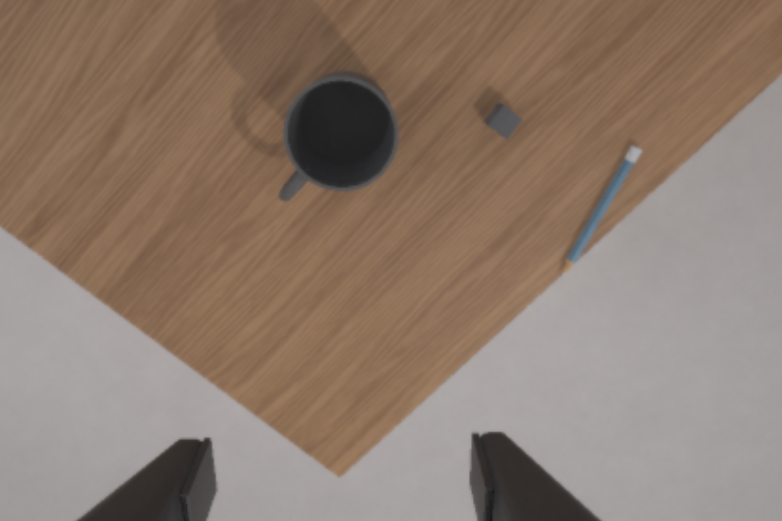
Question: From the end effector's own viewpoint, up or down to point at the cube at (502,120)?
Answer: up

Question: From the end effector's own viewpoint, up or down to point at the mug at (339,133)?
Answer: up

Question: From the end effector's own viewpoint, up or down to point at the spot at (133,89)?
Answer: up

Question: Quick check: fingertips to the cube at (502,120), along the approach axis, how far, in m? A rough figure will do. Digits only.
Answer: 0.35

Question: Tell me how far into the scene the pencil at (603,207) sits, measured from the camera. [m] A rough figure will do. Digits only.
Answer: 0.52

